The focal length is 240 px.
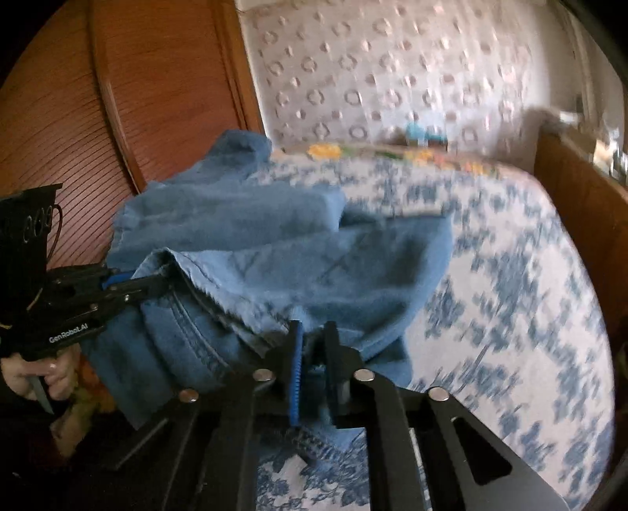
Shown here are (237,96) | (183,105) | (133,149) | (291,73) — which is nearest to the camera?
(133,149)

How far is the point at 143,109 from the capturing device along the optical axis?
56.0 centimetres

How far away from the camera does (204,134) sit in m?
0.868

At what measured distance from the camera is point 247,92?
3.348 feet

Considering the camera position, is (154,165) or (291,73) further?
(291,73)

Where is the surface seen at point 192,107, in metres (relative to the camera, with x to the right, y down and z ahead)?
(-0.486, -0.662, 0.760)

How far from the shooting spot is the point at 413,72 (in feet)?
4.127

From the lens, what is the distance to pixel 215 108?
87.4cm

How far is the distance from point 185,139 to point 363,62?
1.471 meters

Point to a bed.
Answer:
(510,275)

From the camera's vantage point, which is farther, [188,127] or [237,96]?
[237,96]

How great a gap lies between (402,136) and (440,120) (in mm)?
355

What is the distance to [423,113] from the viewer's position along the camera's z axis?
57.86 inches

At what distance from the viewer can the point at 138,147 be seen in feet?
1.967

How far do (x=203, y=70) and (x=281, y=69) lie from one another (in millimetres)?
1159

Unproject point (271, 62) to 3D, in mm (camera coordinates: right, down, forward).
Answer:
(-330, -1747, 1504)

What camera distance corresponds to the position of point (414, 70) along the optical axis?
1.241m

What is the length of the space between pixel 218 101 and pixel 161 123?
1.154 ft
